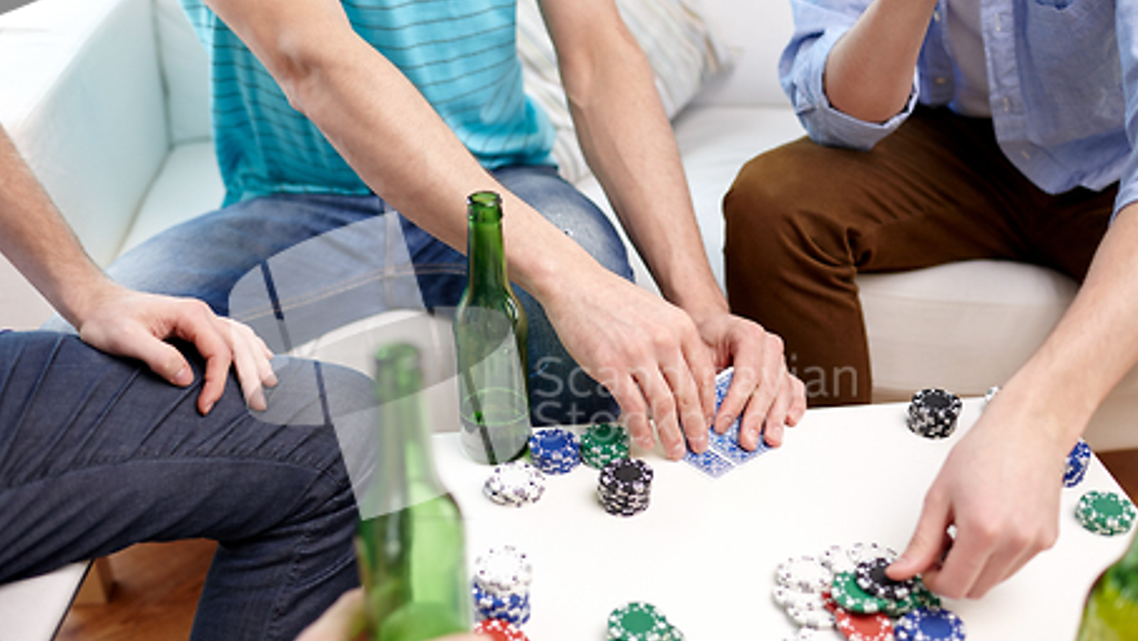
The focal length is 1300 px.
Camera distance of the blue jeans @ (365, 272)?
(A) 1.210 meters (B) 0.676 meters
(A) 1.210 meters
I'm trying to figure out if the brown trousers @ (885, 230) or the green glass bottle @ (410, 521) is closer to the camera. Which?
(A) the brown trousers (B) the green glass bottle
(B) the green glass bottle
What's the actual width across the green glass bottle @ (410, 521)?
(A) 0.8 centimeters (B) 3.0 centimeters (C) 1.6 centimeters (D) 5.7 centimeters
(D) 5.7 centimeters
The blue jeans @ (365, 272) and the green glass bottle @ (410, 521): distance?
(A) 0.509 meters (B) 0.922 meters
(A) 0.509 meters
